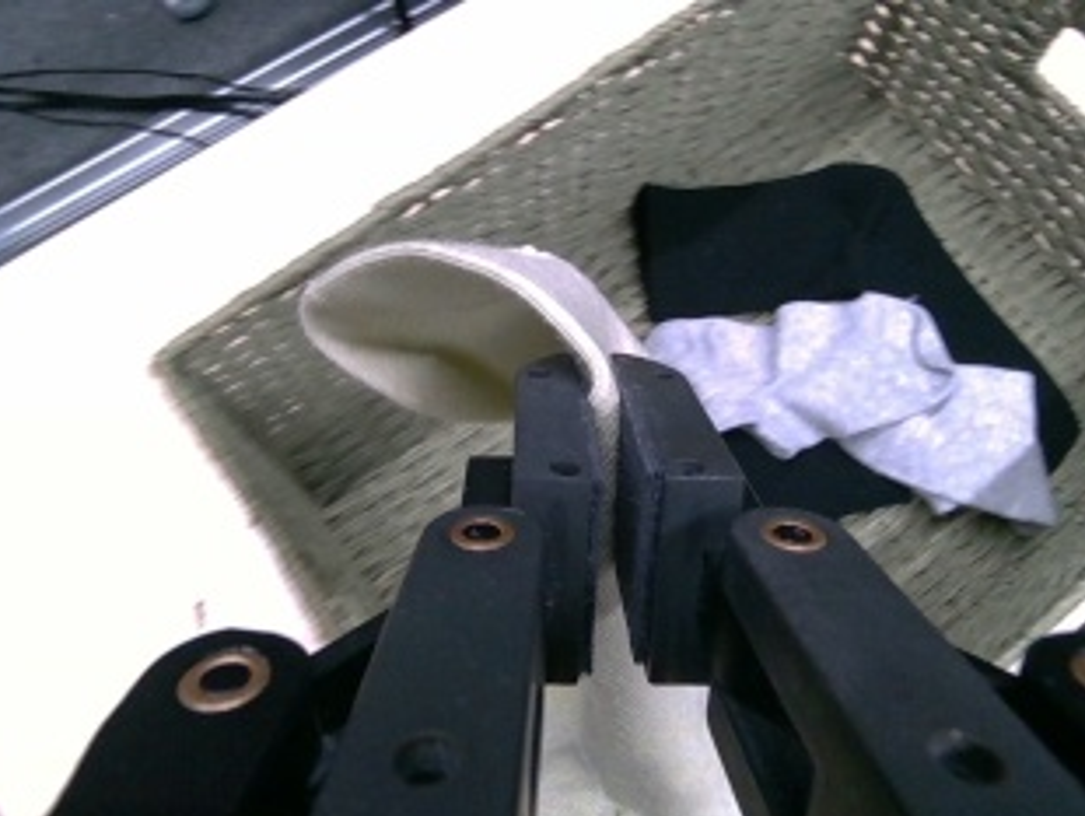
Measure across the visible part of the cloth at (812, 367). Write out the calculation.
Physical size: about 17.1 cm
Opposite edges: (677, 321), (1037, 446)
Apparent size = sqrt((1037 - 677)^2 + (446 - 321)^2) = 381 px
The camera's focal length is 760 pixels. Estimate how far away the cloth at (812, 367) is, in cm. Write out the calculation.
Depth = focal length * physical size / apparent size = 760 * 17.1 / 381 = 34.1 cm
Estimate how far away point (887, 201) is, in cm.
38.9
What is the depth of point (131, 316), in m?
0.39
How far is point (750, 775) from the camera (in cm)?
7.4
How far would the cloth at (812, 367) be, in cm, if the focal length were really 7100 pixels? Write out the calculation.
Depth = focal length * physical size / apparent size = 7100 * 17.1 / 381 = 318.7 cm
